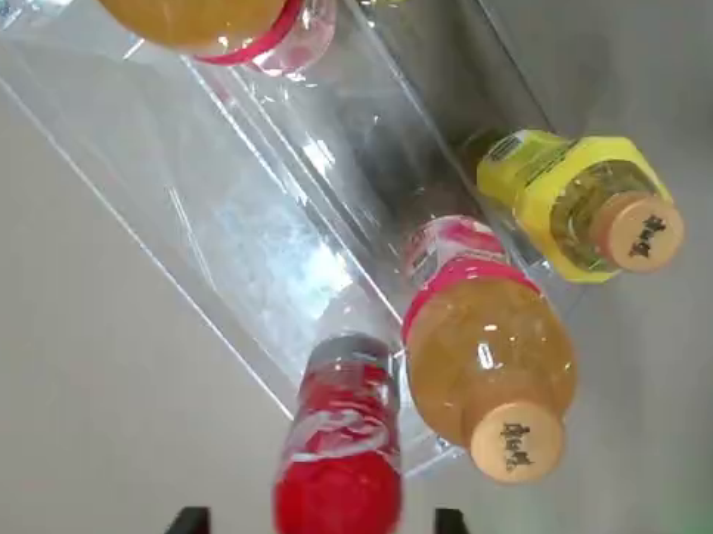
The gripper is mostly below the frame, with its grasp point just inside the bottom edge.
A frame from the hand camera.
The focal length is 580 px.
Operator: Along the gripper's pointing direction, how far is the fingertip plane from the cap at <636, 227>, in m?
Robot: 0.077 meters.
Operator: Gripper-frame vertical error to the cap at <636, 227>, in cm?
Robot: Up by 8.7 centimeters.
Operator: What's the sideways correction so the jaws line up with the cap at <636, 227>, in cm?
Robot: Right by 11.5 centimeters.
